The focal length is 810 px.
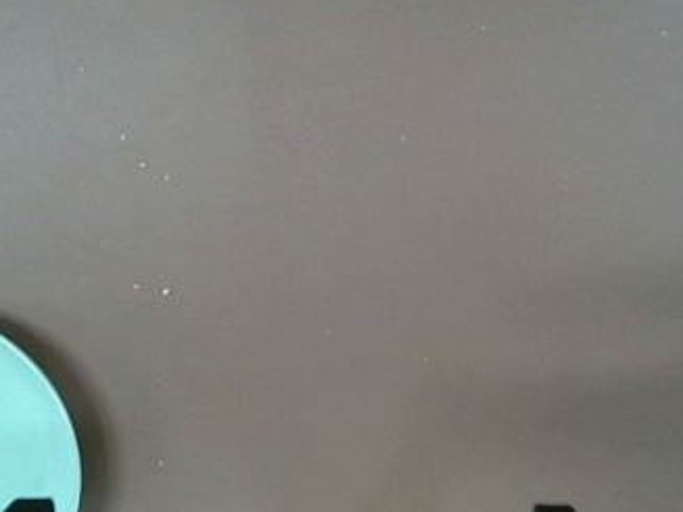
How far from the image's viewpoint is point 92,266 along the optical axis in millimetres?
491

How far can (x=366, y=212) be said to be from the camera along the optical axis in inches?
18.72

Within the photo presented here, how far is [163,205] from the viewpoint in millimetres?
483

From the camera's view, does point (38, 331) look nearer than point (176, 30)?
No

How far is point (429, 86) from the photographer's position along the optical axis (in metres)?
0.464

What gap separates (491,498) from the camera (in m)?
0.494

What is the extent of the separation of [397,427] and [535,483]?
0.090 meters

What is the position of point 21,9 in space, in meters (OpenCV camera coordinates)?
(-0.188, -0.145, 0.472)

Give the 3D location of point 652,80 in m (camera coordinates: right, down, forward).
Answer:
(0.179, -0.101, 0.456)

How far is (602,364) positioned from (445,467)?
0.368 feet

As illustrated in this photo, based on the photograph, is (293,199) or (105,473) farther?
(105,473)

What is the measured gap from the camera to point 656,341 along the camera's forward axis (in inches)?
18.68

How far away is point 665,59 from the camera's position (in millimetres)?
454

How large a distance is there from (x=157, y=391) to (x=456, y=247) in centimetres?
20.2

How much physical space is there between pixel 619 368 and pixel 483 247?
109mm

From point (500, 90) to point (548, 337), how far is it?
0.148m

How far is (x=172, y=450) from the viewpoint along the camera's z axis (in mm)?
504

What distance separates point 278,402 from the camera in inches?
19.49

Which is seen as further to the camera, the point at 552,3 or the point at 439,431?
the point at 439,431

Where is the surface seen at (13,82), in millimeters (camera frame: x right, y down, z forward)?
(-195, -103, 479)

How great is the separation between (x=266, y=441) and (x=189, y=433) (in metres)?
0.048
